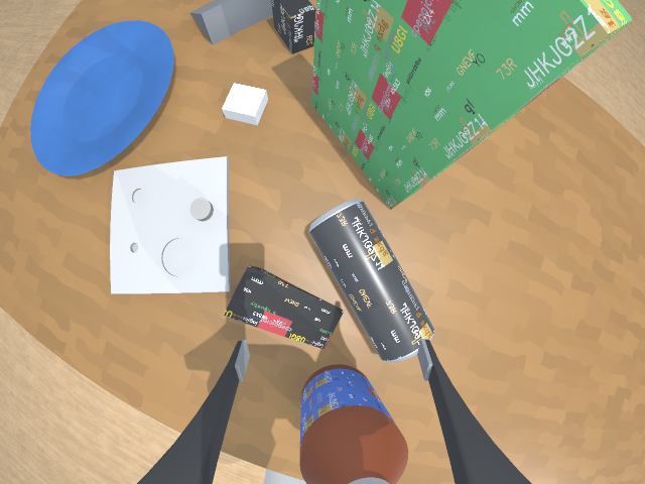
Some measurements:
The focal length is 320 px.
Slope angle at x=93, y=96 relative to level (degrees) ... 0°
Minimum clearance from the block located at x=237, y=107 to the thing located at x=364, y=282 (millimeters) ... 118 mm
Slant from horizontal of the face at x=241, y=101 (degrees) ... 0°
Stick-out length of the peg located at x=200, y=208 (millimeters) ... 10 mm
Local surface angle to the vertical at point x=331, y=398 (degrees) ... 0°
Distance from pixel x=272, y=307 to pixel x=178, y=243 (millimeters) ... 114 mm
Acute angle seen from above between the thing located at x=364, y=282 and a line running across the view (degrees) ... 60°
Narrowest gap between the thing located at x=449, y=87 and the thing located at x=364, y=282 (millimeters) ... 25 mm
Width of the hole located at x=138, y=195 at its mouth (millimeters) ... 15 mm
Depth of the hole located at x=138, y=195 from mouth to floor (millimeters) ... 3 mm
